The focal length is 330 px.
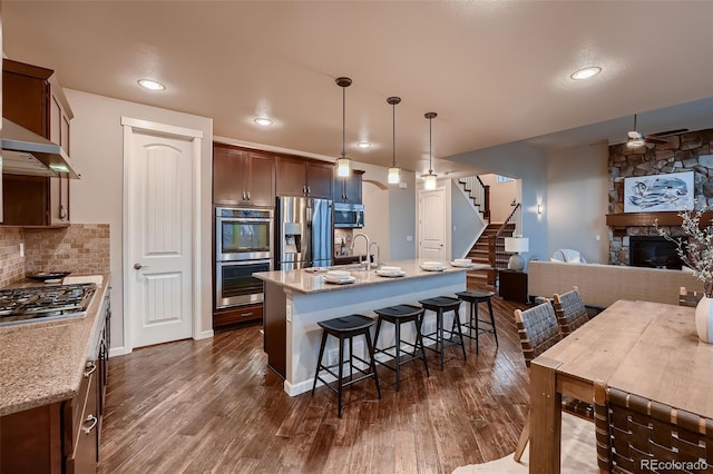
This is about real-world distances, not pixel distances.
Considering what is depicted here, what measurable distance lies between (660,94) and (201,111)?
455cm

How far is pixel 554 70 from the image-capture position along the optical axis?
103 inches

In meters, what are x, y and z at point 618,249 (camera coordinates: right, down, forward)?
(5.91, 0.29, 7.41)

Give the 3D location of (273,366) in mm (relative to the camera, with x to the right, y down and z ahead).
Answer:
(-770, 1204, 3055)

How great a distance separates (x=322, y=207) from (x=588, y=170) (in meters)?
6.99

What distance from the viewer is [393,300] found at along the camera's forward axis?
11.0 feet

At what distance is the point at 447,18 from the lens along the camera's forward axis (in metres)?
1.97

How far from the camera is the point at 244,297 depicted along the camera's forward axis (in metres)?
4.31

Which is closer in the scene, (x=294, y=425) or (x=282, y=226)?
(x=294, y=425)

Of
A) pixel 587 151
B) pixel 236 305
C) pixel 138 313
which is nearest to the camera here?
pixel 138 313

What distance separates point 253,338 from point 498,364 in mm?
2727

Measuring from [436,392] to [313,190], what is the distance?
3358 mm

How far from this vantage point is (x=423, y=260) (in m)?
4.41

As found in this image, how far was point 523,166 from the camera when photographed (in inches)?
308

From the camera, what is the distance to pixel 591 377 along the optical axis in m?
1.26

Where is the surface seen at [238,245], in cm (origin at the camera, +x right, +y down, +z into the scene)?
(-152, 11, 427)

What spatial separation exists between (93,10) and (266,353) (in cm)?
290

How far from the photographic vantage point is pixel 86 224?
10.2 feet

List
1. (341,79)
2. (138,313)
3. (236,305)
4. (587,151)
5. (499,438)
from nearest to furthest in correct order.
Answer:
(499,438) → (341,79) → (138,313) → (236,305) → (587,151)

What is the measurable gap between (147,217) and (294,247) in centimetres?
185

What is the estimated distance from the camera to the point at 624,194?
7.29 m

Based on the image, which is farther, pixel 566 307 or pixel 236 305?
pixel 236 305

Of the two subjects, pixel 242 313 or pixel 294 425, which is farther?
pixel 242 313
